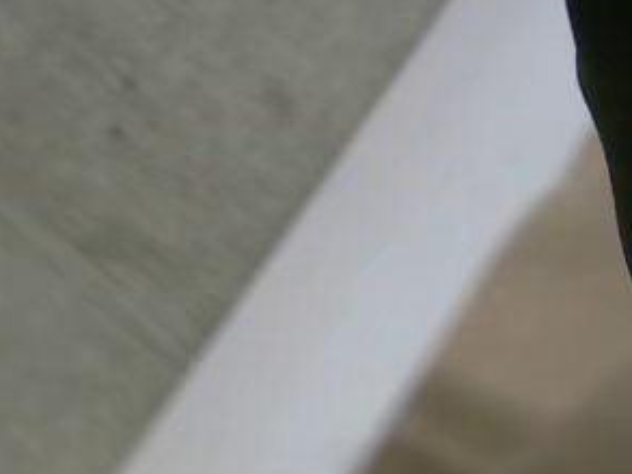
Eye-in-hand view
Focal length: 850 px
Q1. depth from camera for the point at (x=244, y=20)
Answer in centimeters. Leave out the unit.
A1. 68.5

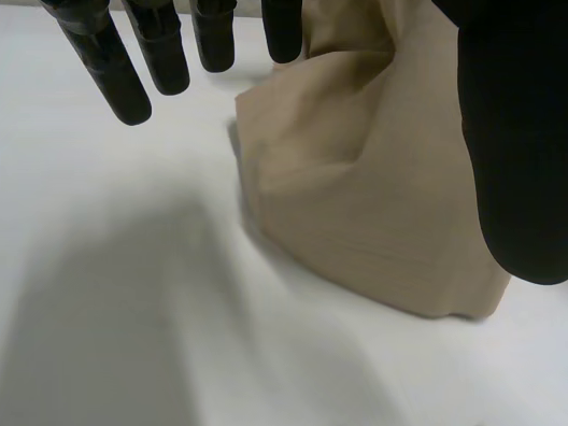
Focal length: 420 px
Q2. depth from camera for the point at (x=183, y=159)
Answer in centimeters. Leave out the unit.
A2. 40.5

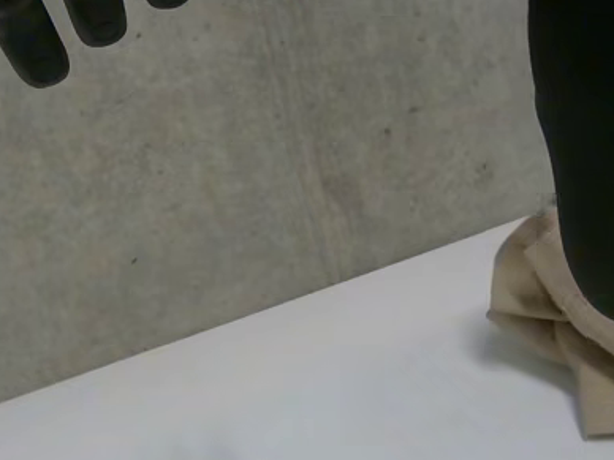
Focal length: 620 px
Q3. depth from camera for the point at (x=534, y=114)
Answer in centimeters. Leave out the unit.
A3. 76.2

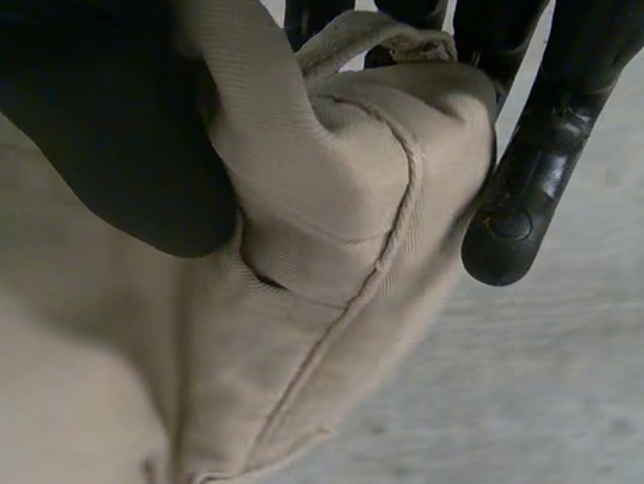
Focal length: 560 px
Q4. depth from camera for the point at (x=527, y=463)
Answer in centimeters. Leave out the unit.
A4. 44.3

